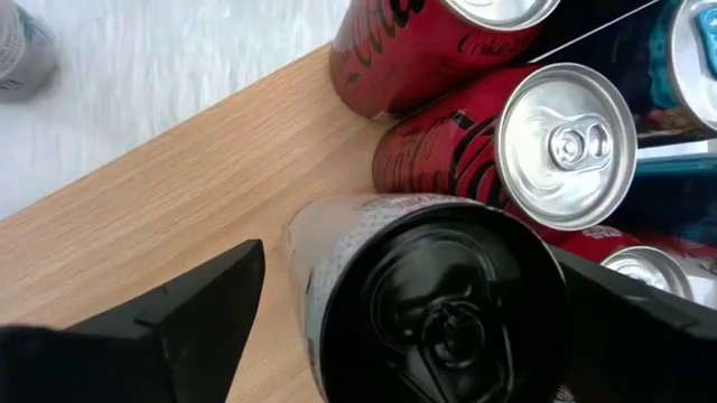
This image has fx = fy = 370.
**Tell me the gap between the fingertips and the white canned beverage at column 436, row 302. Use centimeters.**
3cm

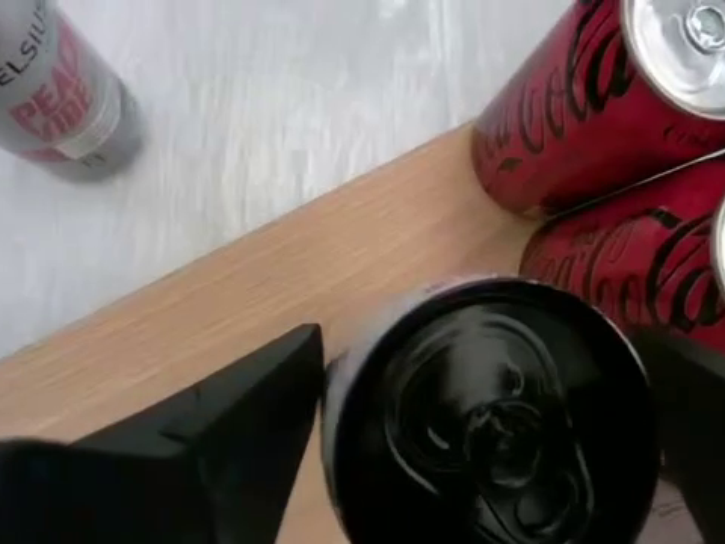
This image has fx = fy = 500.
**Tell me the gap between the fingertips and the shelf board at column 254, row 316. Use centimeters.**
14cm

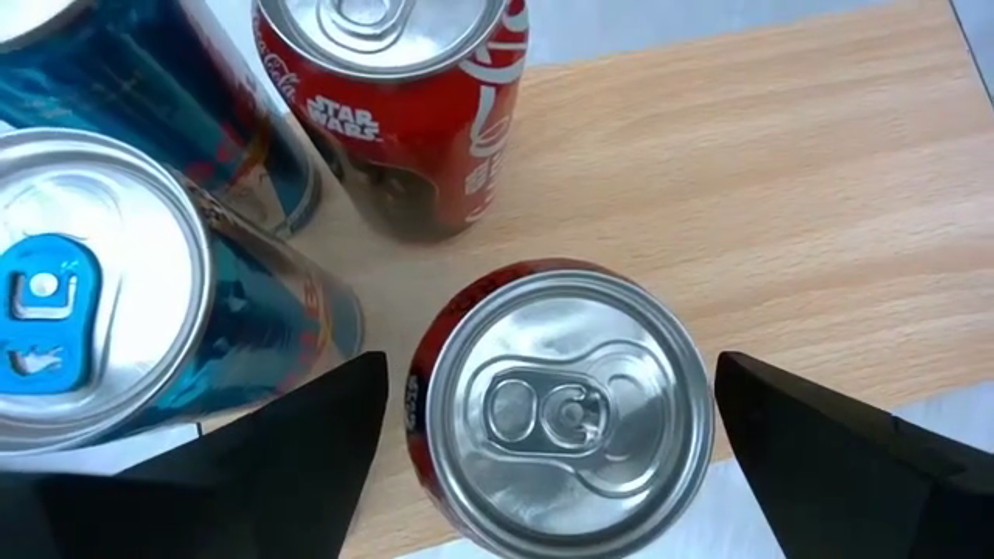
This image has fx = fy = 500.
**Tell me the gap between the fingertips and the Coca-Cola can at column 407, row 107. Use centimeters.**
6cm

